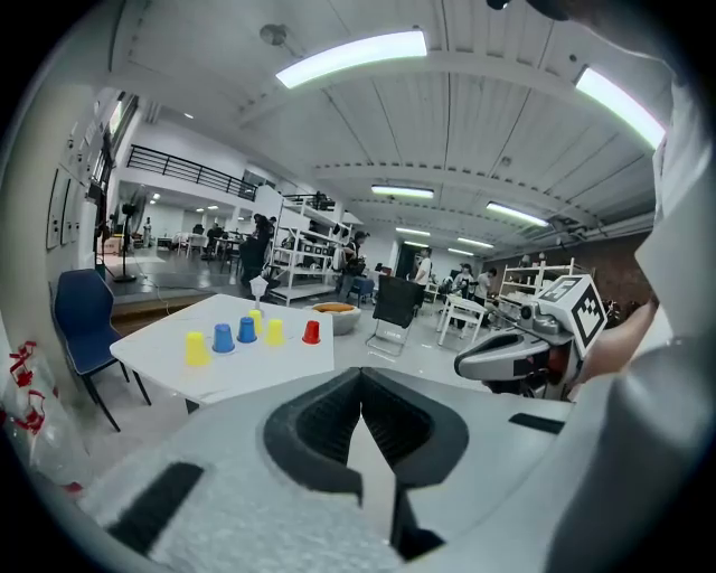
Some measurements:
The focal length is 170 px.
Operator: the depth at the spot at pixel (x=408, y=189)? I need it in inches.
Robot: Roughly 109.9 inches.
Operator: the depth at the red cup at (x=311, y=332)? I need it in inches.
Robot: Roughly 24.7 inches.
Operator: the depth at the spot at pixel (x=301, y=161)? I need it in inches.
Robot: Roughly 113.5 inches.
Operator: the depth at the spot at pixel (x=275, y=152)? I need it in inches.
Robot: Roughly 93.1 inches.
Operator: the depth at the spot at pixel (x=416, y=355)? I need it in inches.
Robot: Roughly 87.1 inches.
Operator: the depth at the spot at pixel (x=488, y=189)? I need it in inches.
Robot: Roughly 87.1 inches.
